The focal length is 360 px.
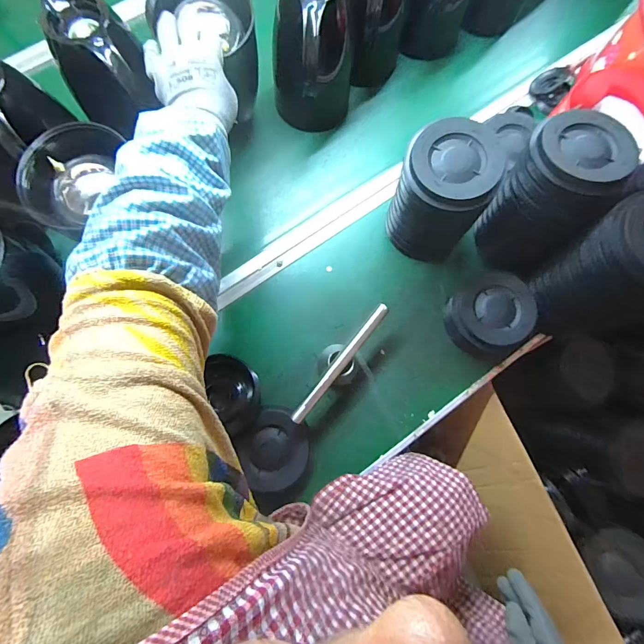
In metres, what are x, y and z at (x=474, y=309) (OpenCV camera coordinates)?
(0.223, -0.019, 0.528)

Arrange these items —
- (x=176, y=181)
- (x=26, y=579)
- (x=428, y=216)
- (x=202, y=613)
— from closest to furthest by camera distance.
(x=26, y=579) < (x=202, y=613) < (x=176, y=181) < (x=428, y=216)

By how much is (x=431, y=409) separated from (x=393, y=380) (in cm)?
7.2

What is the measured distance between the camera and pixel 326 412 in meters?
0.544

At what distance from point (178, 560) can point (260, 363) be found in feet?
1.253

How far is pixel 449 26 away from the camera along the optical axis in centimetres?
62.5

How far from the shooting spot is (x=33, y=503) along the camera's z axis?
162 millimetres

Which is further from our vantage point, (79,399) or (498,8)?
(498,8)

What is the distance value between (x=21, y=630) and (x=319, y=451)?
0.416 meters

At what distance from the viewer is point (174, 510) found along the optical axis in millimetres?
187

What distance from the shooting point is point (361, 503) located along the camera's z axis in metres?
0.463

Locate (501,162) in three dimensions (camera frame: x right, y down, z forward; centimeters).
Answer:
(21.3, -18.9, 42.8)

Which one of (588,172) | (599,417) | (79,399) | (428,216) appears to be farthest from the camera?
(599,417)

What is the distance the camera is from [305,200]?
0.619 metres

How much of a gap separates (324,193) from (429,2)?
1.153 ft

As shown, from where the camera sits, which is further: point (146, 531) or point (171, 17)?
point (171, 17)

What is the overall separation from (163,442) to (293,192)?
50.5 cm

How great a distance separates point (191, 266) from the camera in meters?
0.307

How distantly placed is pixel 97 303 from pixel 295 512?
0.290m

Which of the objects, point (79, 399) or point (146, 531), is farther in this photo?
point (79, 399)

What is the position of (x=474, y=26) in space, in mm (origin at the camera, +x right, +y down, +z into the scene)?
(289, -562, 689)

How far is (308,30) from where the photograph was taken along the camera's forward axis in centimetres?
45.3

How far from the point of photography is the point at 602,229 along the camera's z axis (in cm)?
41.3
